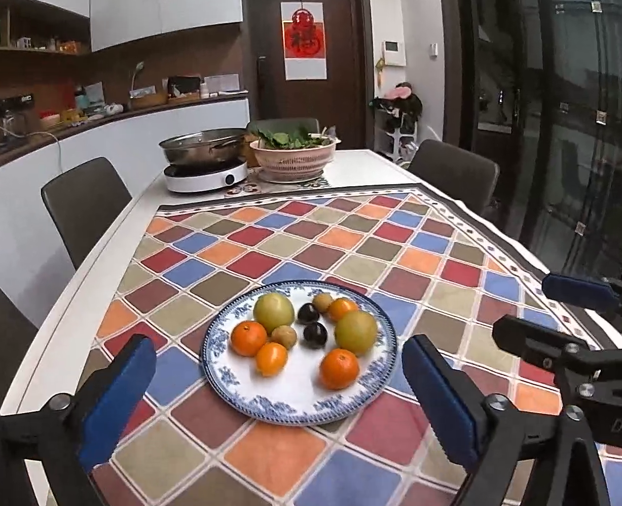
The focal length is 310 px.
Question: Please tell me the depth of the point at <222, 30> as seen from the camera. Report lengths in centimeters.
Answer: Close to 162.2 cm.

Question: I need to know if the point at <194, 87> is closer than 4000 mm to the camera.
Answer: Yes.

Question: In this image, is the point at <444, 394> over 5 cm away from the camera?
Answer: Yes.

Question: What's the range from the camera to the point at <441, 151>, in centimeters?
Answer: Roughly 89.9 cm from the viewpoint.

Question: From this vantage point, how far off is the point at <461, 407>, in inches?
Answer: Roughly 2.9 in.

